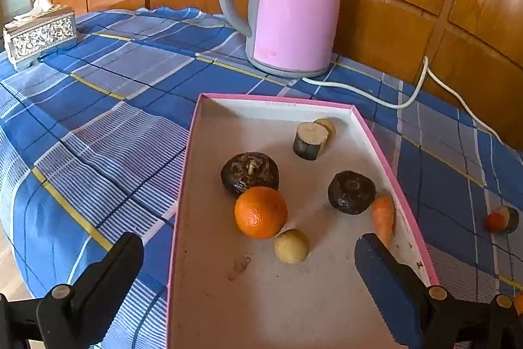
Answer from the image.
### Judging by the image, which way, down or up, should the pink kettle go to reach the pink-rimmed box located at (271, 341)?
down

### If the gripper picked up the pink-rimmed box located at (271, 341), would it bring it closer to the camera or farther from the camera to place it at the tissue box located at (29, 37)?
farther

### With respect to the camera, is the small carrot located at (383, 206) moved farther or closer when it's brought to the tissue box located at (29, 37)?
farther

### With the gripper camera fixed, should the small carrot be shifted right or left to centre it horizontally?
left

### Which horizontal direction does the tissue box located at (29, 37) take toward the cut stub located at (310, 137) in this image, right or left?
right

